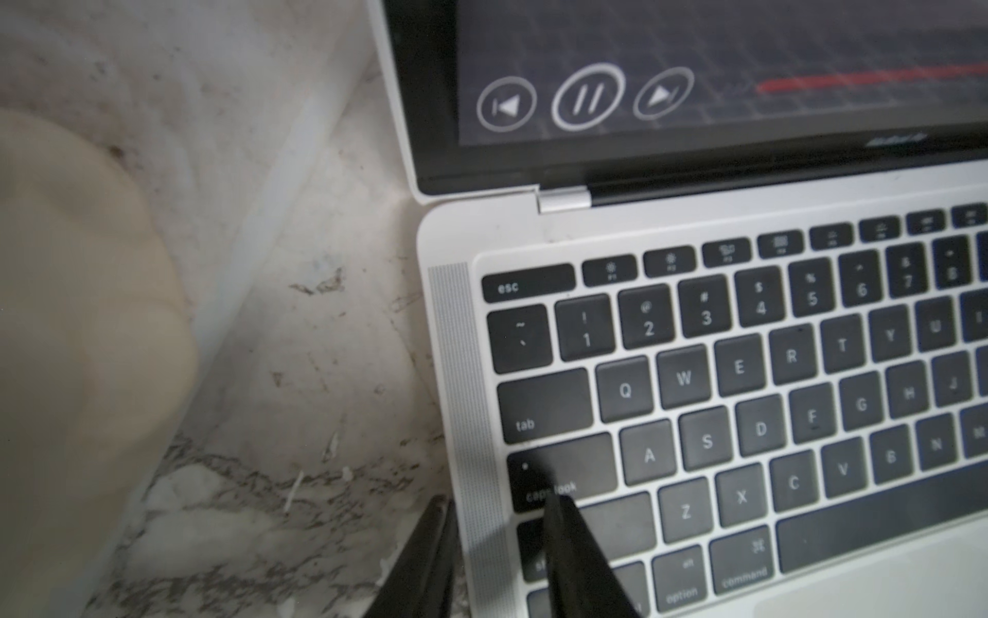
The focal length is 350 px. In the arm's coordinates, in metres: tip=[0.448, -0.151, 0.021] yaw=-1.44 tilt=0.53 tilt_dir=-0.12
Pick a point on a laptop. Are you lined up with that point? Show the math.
Laptop: pixel (701, 178)
Spot straight below the gripper: (498, 511)
Error right in the picture ≈ 0.060 m
Error up in the picture ≈ 0.088 m
Picture right, in the arm's axes = (cos(yaw), sin(yaw)) = (cos(-1.44), sin(-1.44)) = (0.130, -0.991)
Picture up, in the arm's axes = (-sin(yaw), cos(yaw)) = (0.991, 0.130)
Move = error right × picture right + error up × picture up = 0.060 × (0.130, -0.991) + 0.088 × (0.991, 0.130) = (0.095, -0.048) m
New position = tip + move = (0.448, -0.151) + (0.095, -0.048) = (0.543, -0.199) m
Distance to move = √(0.095² + (-0.048)²) = 0.106 m
Lined up (within 0.02 m)? 0.106 ≥ 0.02, so no
